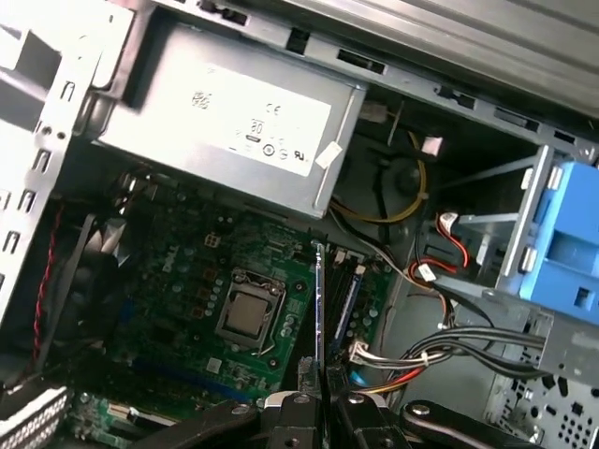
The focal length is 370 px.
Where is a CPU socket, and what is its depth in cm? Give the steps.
Location: (255, 299)
Edges: (239, 345), (261, 276)
Apparent size = √((261 - 239)² + (345 - 276)²) = 72 px
True size ≈ 6.6 cm
Depth = focal length · true size / apparent size = 370 · 6.6 / 72 = 33.9 cm
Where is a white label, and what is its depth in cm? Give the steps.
Location: (255, 119)
Edges: (189, 96), (320, 142)
Apparent size = √((320 - 189)² + (142 - 96)²) = 139 px
True size ≈ 7.7 cm
Depth = focal length · true size / apparent size = 370 · 7.7 / 139 = 20.5 cm
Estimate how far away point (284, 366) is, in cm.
34.5
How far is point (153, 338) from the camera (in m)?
0.340
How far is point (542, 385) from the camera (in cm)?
32.3
